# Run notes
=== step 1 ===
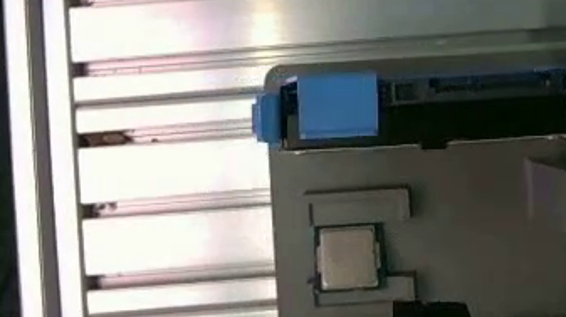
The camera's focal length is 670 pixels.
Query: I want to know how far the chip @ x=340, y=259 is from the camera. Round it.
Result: 36 cm
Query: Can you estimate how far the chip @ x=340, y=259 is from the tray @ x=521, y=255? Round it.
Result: 10 cm
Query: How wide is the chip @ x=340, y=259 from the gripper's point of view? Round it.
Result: 3 cm
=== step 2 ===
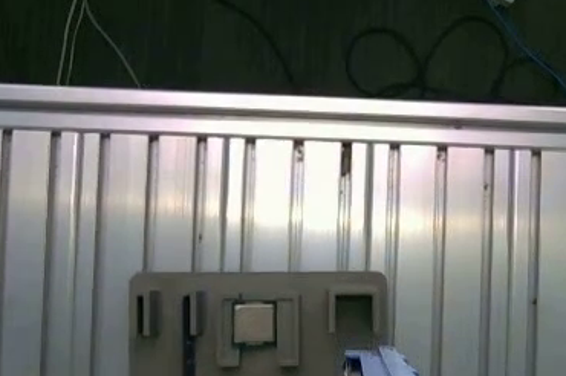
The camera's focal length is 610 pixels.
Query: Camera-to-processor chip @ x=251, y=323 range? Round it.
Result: 48 cm
